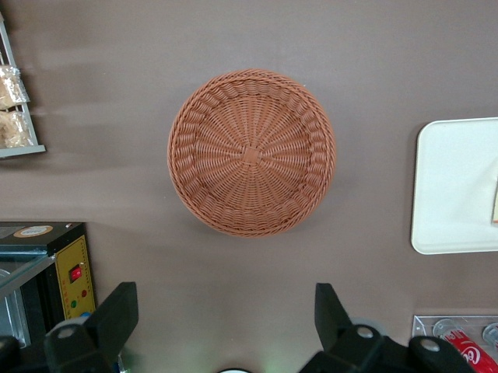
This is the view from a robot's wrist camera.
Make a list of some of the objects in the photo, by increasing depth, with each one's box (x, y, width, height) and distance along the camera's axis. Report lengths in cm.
- black and yellow machine: [0, 221, 96, 125], 50.9 cm
- clear plastic food package: [0, 111, 33, 37], 53.6 cm
- round woven basket: [168, 69, 167, 168], 56.5 cm
- white rectangular tray: [412, 118, 86, 136], 58.1 cm
- red soda bottle: [433, 319, 65, 54], 64.3 cm
- clear plastic tray: [412, 315, 86, 48], 65.2 cm

